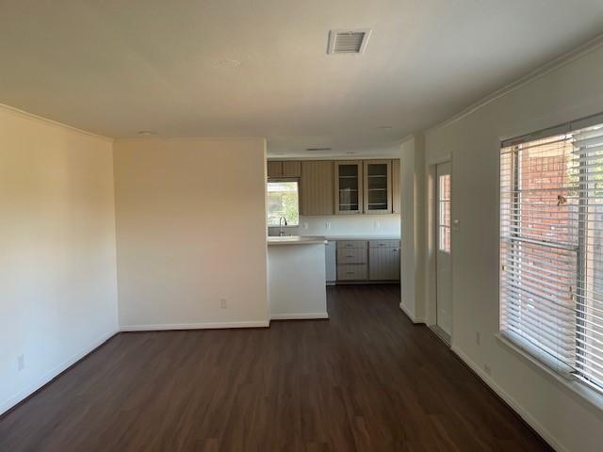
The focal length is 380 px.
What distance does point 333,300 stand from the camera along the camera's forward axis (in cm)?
601

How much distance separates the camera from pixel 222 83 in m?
2.49

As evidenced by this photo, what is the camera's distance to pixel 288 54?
2020 mm

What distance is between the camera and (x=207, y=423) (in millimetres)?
2742

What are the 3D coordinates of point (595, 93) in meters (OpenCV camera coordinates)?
(1.53, -0.69, 1.97)

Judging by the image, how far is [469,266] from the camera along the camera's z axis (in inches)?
135

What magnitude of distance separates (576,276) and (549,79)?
1.20m

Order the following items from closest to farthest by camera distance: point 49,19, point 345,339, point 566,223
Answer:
point 49,19, point 566,223, point 345,339

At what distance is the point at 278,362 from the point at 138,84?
2.75 meters

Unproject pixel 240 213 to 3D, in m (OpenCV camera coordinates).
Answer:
(-0.75, -0.16, 4.69)

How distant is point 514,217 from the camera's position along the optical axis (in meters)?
2.83

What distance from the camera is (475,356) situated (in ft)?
11.2

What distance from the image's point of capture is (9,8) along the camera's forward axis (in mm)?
1515

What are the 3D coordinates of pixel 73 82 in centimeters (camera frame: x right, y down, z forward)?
(-146, -92, 242)

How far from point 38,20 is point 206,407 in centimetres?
269

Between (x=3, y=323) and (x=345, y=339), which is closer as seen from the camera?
(x=3, y=323)

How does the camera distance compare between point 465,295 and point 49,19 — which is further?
point 465,295

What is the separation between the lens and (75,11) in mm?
1564

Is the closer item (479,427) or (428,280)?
(479,427)

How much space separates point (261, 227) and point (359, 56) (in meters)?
2.89

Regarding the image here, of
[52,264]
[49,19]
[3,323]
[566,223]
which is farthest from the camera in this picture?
[52,264]

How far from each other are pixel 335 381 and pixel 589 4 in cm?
301

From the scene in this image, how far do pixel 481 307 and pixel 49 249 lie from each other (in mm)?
3886
